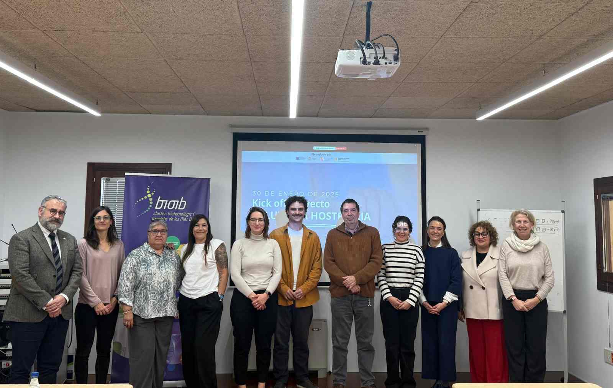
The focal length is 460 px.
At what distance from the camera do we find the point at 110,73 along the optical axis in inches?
154

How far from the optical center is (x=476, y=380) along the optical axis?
4.48m

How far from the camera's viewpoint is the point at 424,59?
351 centimetres

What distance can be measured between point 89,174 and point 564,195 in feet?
18.4

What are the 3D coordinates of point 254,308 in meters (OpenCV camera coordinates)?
(-0.47, 1.04, 4.16)

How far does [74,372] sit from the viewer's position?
4.25 meters

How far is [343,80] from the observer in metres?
4.02

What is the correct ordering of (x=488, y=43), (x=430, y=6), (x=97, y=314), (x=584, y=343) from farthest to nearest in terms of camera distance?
(x=584, y=343)
(x=97, y=314)
(x=488, y=43)
(x=430, y=6)

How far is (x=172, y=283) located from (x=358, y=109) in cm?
271

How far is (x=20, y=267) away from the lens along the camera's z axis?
3.35 meters

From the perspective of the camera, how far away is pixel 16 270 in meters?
3.35

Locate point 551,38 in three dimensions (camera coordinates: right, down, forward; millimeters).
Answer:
(1669, -1058, 3135)

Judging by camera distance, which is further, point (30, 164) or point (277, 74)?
point (30, 164)

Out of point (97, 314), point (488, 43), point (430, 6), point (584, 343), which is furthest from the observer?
point (584, 343)

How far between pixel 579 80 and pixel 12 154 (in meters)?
5.94

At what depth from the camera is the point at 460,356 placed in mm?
5305

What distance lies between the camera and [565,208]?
5.48 m

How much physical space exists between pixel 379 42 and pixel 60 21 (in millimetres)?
2074

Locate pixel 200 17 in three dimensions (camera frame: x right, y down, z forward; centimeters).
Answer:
(-65, -109, 284)

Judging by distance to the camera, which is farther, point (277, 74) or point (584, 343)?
point (584, 343)

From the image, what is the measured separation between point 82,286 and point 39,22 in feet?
6.72

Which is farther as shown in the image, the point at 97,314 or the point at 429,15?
the point at 97,314

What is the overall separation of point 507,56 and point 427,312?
2.37 meters
